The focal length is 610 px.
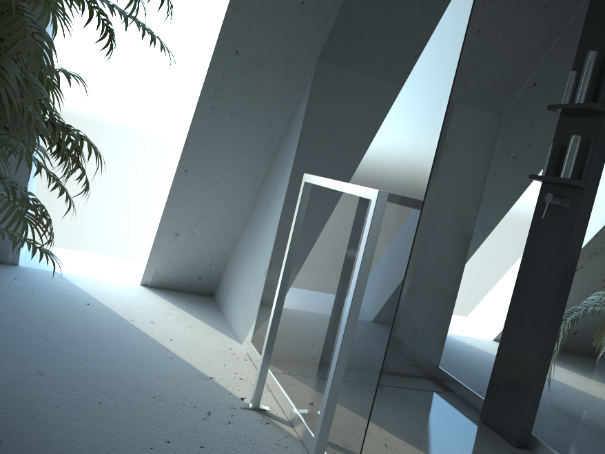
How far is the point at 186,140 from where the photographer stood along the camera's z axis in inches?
115

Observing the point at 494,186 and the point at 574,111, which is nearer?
the point at 574,111

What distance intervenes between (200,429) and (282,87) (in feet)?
5.07

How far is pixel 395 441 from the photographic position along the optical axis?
87.0 inches

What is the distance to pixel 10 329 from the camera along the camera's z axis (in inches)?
94.9

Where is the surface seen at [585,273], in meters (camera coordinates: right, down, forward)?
(1.08, 0.18, 2.33)

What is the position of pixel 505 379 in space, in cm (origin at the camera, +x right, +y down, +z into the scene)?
(85, 64, 255)

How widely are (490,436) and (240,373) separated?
1.05m

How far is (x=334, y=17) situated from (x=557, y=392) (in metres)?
1.75

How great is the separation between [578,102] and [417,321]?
1.28m

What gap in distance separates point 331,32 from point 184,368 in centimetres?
151

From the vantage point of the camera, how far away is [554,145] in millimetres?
2484

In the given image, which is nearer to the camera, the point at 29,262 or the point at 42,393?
the point at 42,393

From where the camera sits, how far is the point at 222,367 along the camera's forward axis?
2546 millimetres

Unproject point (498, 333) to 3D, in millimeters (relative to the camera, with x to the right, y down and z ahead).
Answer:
(881, 480, 2740)

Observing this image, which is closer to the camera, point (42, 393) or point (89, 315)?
point (42, 393)

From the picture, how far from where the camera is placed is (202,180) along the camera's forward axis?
123 inches

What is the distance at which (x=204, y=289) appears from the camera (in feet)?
12.2

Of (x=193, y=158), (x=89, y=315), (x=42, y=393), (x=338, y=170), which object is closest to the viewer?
(x=42, y=393)

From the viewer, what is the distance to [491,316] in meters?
2.81

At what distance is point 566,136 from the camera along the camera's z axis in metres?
2.48

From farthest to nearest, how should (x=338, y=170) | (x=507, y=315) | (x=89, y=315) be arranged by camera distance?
(x=89, y=315)
(x=507, y=315)
(x=338, y=170)

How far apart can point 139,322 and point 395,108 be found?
1695 millimetres
